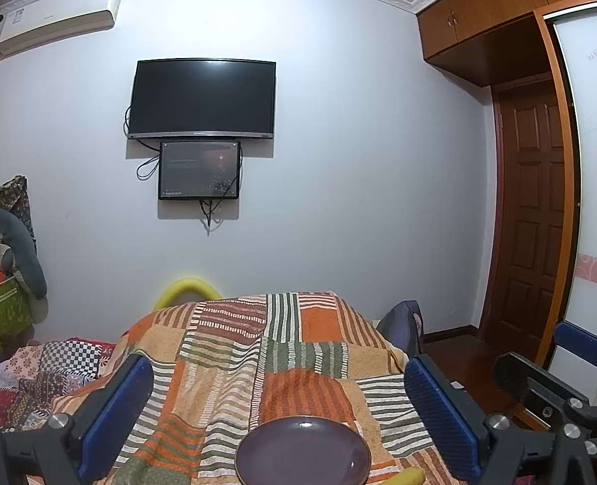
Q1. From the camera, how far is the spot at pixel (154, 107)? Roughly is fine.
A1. 125cm.

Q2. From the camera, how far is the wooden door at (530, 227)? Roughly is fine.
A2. 165cm.

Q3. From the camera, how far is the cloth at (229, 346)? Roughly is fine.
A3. 67cm.

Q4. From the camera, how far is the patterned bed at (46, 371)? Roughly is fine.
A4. 65cm.

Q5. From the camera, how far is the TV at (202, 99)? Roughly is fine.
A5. 132cm.

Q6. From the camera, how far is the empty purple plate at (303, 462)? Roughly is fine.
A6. 35cm.

